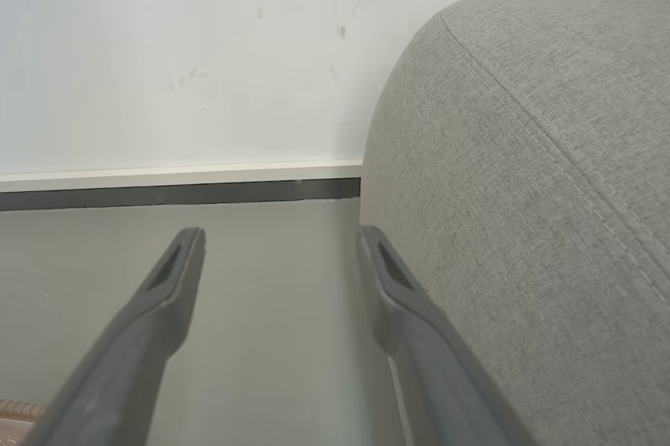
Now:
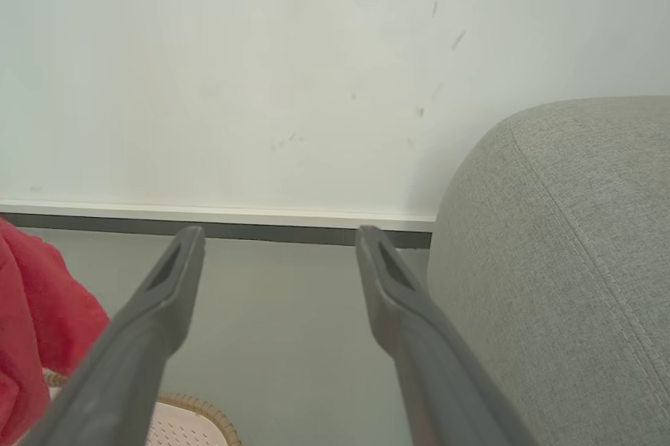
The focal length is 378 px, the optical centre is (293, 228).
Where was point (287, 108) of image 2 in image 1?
[177, 33]
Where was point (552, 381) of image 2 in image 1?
[521, 340]
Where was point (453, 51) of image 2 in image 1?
out of view
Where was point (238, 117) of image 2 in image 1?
[117, 48]
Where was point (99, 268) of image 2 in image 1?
out of view
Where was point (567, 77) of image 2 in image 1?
out of view
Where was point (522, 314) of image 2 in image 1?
[471, 249]
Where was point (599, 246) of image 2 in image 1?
[575, 135]
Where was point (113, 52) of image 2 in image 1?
out of view
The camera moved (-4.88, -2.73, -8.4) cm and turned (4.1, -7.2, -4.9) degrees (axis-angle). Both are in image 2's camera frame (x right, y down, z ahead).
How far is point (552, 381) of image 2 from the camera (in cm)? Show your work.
Same point in image 1: (521, 340)
Lens distortion: too large to triangulate
Estimated depth ≈ 20.7 cm
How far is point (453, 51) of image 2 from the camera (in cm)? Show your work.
Same point in image 1: out of view, so can't triangulate
Estimated depth ≈ 44.9 cm
